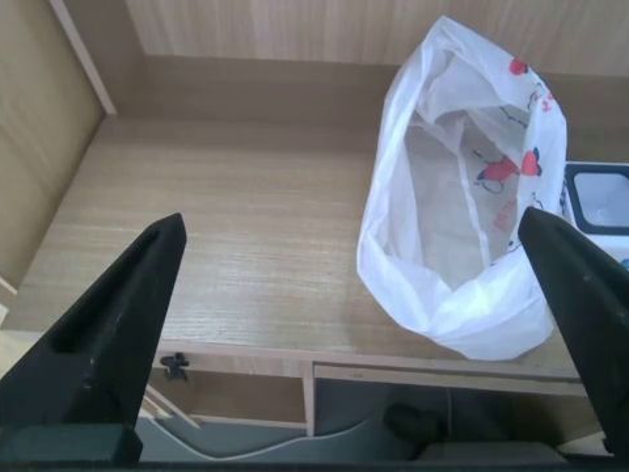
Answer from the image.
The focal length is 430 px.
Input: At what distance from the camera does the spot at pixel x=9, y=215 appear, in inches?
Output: about 17.6 in
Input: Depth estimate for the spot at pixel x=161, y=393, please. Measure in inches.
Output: about 29.1 in
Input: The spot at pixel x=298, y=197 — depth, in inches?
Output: about 20.2 in
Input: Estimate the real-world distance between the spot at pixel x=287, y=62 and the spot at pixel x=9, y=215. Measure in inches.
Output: about 16.5 in
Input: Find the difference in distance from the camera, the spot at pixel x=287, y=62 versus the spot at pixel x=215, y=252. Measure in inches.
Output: about 7.5 in
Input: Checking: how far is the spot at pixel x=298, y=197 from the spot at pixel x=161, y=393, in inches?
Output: about 18.0 in
